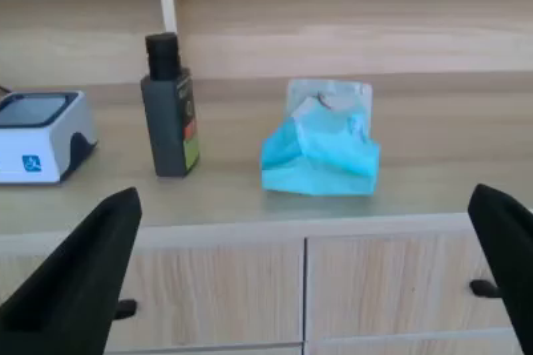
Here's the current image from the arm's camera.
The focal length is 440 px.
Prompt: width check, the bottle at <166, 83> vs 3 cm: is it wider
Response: Yep.

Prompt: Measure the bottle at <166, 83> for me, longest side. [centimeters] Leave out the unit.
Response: 13.3

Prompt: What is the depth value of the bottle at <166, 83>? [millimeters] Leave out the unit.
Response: 411

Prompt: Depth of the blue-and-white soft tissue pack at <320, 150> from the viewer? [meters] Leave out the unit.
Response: 0.372

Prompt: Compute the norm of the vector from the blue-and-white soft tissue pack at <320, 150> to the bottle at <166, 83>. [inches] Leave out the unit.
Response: 6.4

